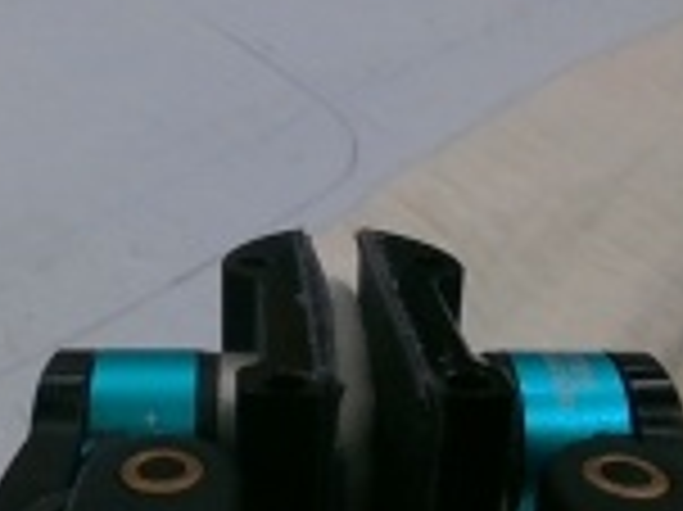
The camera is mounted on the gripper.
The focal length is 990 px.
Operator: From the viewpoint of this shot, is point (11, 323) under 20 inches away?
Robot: Yes
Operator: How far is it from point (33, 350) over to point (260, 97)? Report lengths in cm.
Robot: ~10.5 centimetres
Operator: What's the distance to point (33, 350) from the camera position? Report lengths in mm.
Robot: ~185 millimetres
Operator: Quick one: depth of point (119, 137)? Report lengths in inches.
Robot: ~9.4 inches
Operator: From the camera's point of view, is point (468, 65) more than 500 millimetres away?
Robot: No
